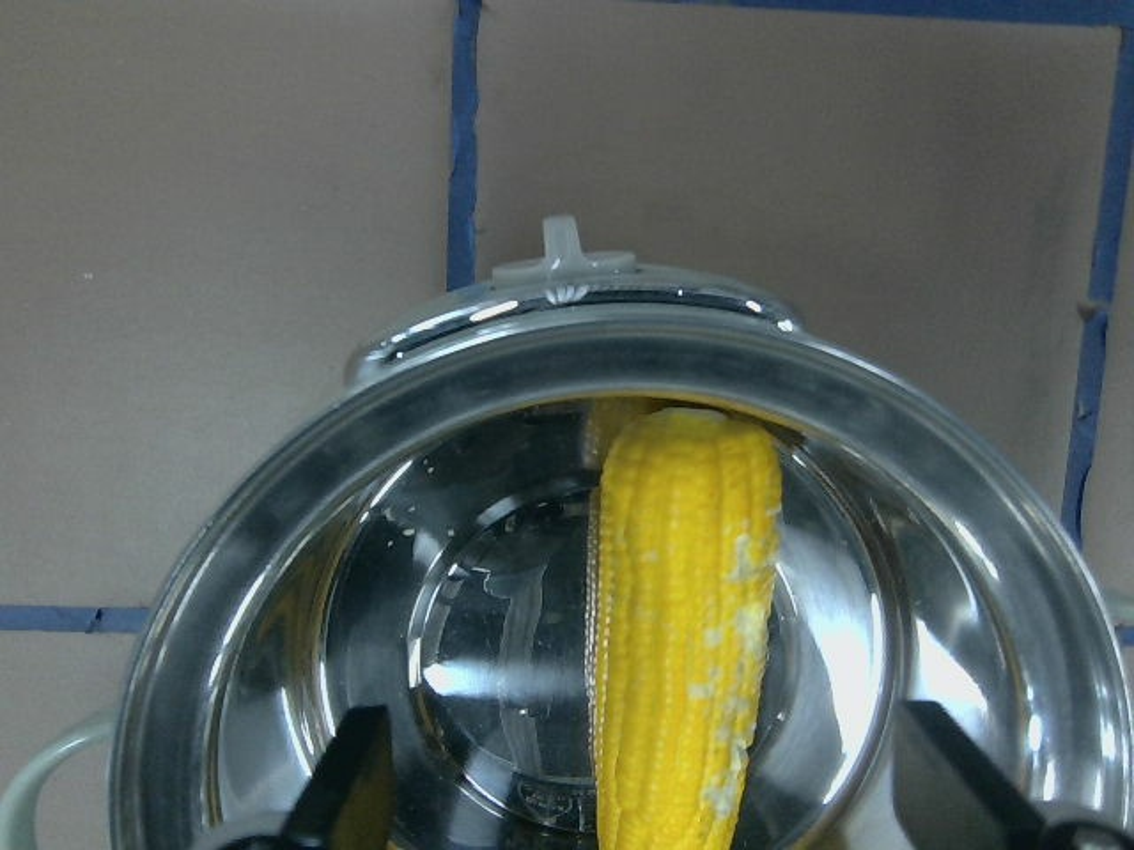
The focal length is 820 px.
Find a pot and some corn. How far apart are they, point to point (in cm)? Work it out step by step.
Pot: at (396, 562), depth ≈ 26.7 cm
Corn: at (691, 477), depth ≈ 21.9 cm
Difference across the image ≈ 9.4 cm
Depth difference = 26.7 - 21.9 = 4.8 cm
Straight-line distance = sqrt(difference across the image^2 + depth difference^2) = sqrt(9.4^2 + 4.8^2) = 10.6 cm
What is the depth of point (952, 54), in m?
0.294
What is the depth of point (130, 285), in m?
0.297
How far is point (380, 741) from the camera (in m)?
0.137
